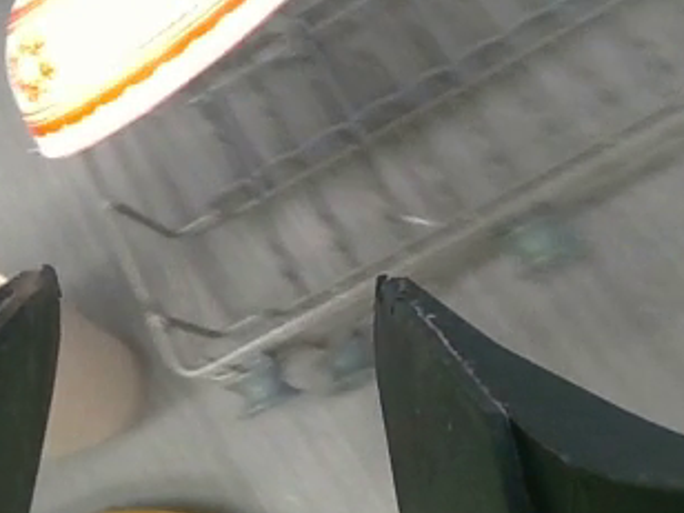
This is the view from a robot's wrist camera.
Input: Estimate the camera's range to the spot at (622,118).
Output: Approximately 0.425m.
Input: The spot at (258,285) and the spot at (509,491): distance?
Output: I get 0.368m.
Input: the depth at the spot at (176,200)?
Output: Maybe 0.462m.
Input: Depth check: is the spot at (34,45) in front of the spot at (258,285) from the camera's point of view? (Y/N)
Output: Y
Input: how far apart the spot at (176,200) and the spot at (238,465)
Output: Roughly 0.140m in a straight line.
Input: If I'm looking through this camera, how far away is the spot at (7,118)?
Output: Somewhere near 0.492m.
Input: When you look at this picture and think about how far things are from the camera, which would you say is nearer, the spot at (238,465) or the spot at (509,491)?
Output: It looks like the spot at (509,491) is nearer.
